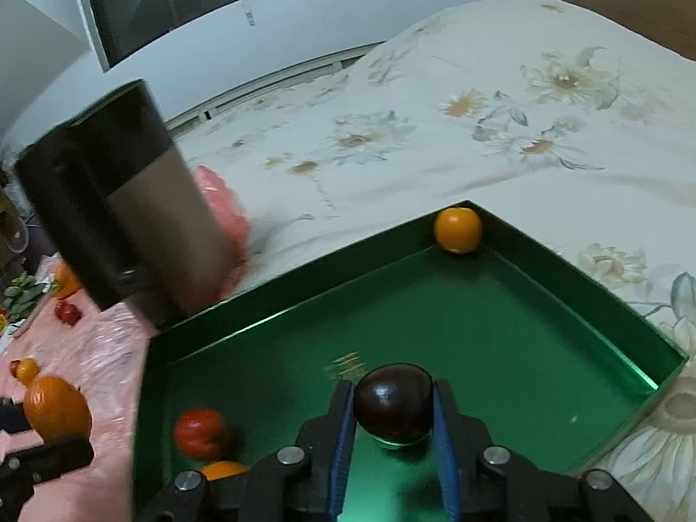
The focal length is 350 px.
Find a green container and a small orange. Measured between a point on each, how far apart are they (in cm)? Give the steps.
Green container: pixel (540, 353), depth ≈ 19.4 cm
Small orange: pixel (456, 228), depth ≈ 26.1 cm
Gap across the image ≈ 9.6 cm
Depth gap = 26.1 - 19.4 = 6.7 cm
Total distance = sqrt(gap across the image^2 + depth gap^2) = sqrt(9.6^2 + 6.7^2) = 11.7 cm
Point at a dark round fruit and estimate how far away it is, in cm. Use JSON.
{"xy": [394, 398], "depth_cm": 10.7}
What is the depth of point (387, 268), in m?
0.282
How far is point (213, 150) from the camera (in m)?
0.769
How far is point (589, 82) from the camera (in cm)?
40.6
